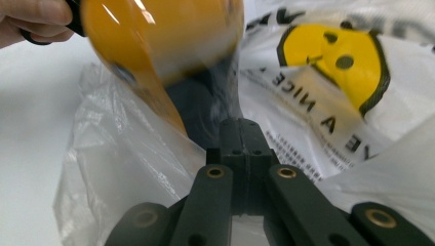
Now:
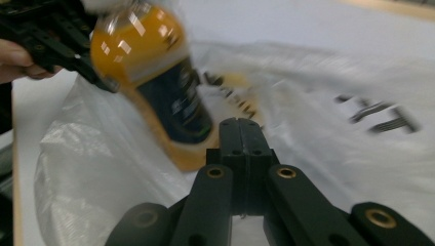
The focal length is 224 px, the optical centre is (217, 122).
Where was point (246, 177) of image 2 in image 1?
on the gripper
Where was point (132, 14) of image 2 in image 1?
out of view
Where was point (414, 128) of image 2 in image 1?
out of view
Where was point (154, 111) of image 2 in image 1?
[182, 117]
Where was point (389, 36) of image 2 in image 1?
out of view
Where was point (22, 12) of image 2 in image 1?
out of view
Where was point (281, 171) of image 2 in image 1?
on the gripper
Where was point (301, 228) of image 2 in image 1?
on the gripper
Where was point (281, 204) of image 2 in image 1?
on the gripper
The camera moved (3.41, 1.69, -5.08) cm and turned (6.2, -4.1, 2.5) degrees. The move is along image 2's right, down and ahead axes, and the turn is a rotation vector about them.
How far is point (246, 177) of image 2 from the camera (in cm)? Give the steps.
Match in image 1: it moves with the camera, so can't triangulate
Estimated depth: about 8.1 cm
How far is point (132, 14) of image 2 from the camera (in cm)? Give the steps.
Match in image 1: out of view, so can't triangulate
Estimated depth: about 11.8 cm
